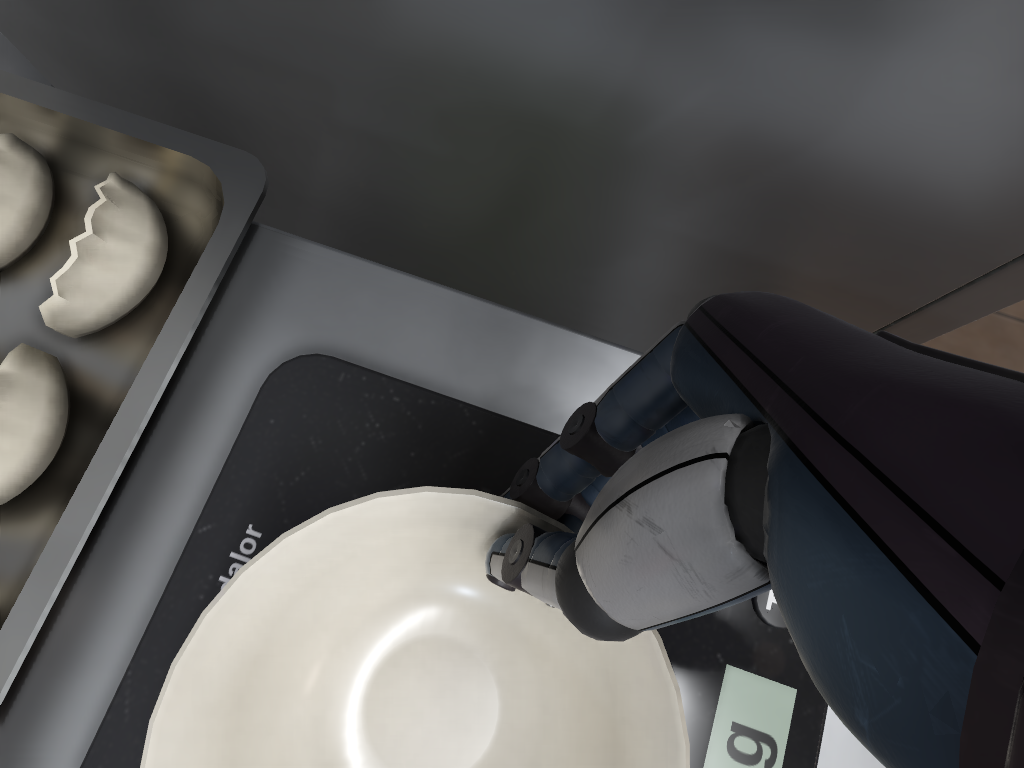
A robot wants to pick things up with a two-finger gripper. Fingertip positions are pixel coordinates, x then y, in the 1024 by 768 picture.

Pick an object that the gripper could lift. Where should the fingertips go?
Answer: [[58, 259], [217, 278]]

